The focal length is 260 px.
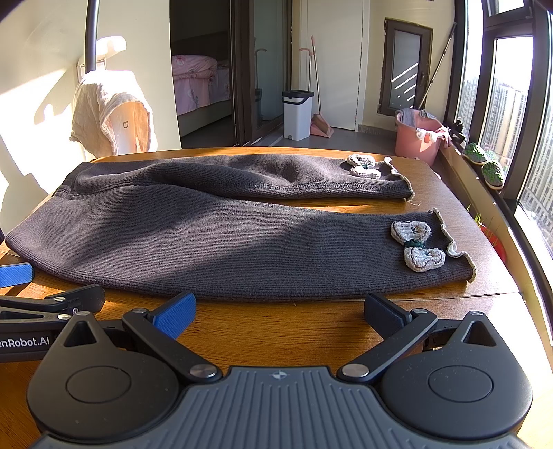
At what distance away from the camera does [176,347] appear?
0.212 feet

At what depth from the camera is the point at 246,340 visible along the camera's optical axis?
0.136 metres

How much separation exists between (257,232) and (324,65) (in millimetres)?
2348

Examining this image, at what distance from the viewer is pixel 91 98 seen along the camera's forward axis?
0.338m

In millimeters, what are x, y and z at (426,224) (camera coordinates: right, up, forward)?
(122, 8, 190)

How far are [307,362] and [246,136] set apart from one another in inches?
70.54

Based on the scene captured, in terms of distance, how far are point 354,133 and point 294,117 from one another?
65.2cm

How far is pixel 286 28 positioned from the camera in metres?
1.802

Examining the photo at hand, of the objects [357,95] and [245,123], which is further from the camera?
[357,95]

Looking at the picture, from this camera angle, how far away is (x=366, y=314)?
0.138m

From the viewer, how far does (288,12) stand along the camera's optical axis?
1713mm

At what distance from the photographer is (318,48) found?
1.856 metres

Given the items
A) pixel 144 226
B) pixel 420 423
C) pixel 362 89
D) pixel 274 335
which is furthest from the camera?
pixel 362 89

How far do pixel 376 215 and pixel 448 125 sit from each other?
7.811 ft

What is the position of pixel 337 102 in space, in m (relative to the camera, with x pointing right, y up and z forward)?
(0.531, 1.216, 2.125)

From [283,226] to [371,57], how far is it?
239.6 centimetres

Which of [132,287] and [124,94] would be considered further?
[124,94]

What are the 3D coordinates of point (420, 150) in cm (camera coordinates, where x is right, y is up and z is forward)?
(100.0, 59.7, 157.4)

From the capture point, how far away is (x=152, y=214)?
0.703ft

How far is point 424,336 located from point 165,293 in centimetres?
14.7

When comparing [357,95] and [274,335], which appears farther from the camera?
[357,95]

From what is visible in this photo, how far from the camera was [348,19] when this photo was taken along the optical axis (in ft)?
5.294

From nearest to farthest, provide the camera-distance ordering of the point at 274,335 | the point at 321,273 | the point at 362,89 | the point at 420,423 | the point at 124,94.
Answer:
the point at 420,423
the point at 274,335
the point at 321,273
the point at 124,94
the point at 362,89
